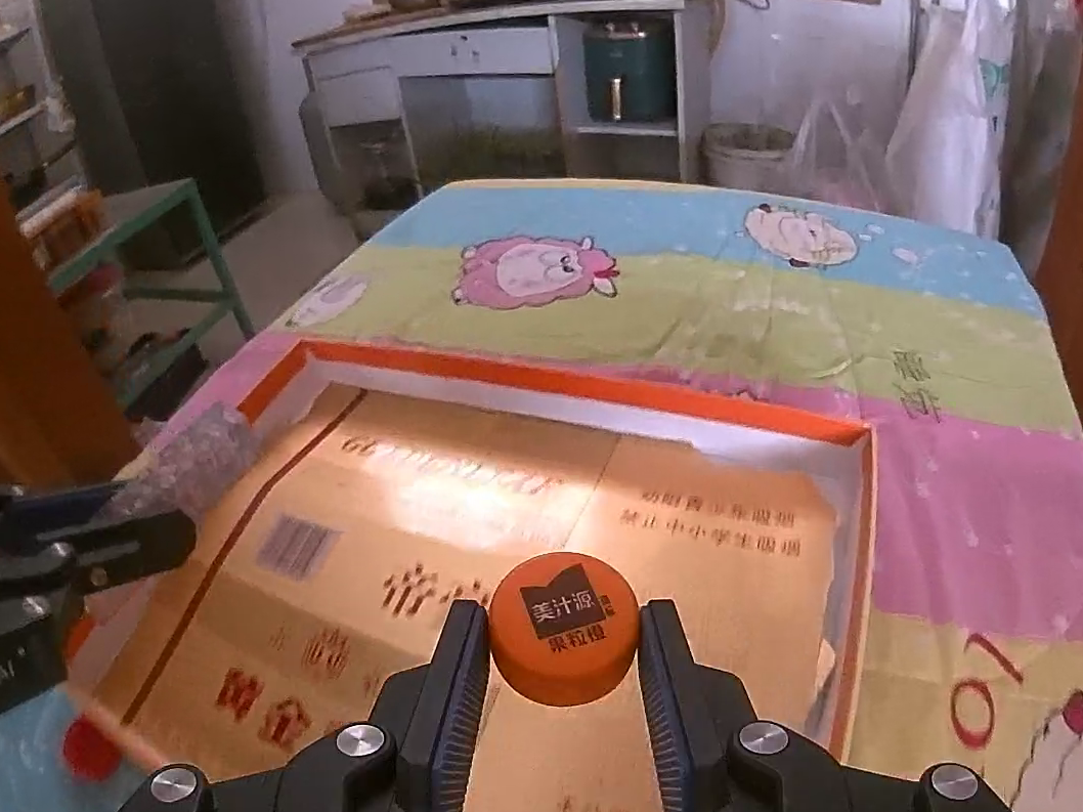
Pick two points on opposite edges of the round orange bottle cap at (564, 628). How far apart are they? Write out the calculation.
Actual span ≈ 3.0 cm
Opposite edges: (564, 552), (564, 704)
Apparent span = 704 - 552 = 152 px
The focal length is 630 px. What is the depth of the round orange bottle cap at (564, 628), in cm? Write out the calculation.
Distance = focal length × actual span / apparent span = 630 × 3.0 / 152 = 12.4 cm
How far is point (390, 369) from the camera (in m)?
0.32
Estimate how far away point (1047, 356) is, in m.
0.31
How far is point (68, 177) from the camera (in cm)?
167.3
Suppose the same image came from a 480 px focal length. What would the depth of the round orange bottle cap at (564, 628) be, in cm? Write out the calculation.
Distance = focal length × actual span / apparent span = 480 × 3.0 / 152 = 9.5 cm
